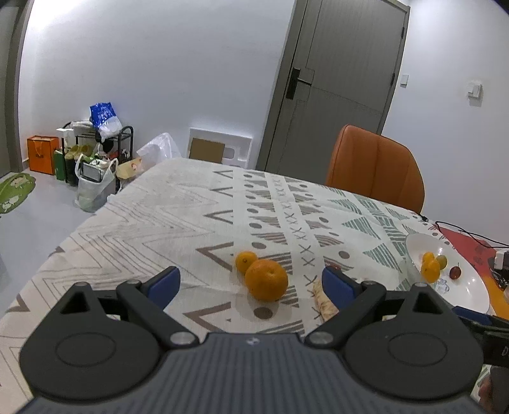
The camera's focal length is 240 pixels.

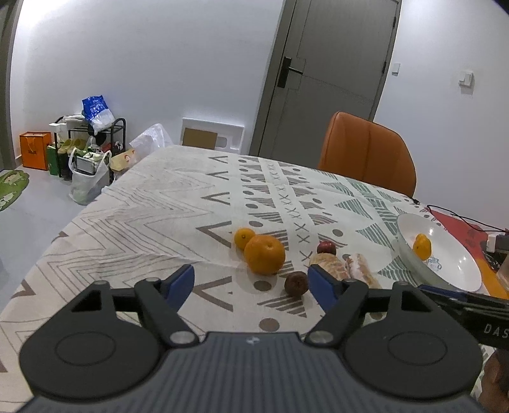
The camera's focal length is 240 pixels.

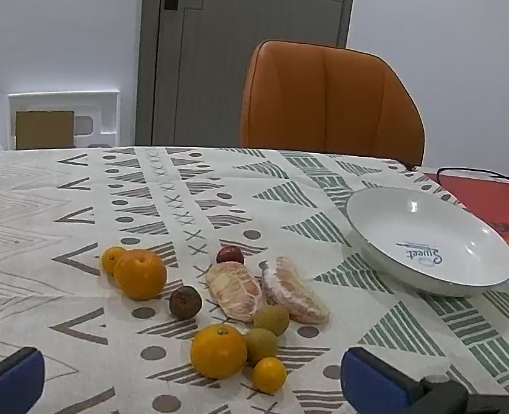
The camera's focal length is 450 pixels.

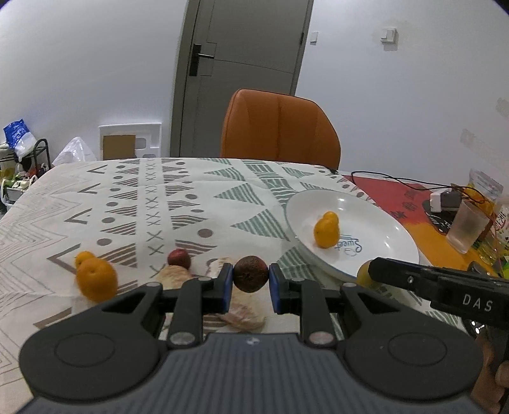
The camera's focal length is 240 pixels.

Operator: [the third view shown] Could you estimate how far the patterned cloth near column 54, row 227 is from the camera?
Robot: 42.4 cm
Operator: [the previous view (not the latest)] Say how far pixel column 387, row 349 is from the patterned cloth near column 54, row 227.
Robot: 33.4 cm
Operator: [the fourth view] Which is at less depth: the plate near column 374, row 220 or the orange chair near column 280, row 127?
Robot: The plate
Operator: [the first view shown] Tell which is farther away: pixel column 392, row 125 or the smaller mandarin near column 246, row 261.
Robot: Pixel column 392, row 125
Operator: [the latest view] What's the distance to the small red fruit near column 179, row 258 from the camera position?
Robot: 22.6 cm
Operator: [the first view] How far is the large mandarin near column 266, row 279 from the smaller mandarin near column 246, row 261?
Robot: 3.9 cm
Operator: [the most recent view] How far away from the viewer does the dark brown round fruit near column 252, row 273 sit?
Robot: 13.7 cm
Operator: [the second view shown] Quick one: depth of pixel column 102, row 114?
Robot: 137.3 cm
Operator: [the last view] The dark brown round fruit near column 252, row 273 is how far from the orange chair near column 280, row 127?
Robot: 75.7 cm
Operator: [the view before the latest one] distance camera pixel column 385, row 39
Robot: 163.2 cm
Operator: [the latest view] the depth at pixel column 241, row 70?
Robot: 143.9 cm
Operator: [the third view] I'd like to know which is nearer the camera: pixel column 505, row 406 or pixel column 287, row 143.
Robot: Pixel column 505, row 406
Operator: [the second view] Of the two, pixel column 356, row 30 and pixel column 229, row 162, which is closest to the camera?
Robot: Pixel column 229, row 162
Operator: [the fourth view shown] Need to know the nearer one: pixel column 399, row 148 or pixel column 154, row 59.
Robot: Pixel column 399, row 148
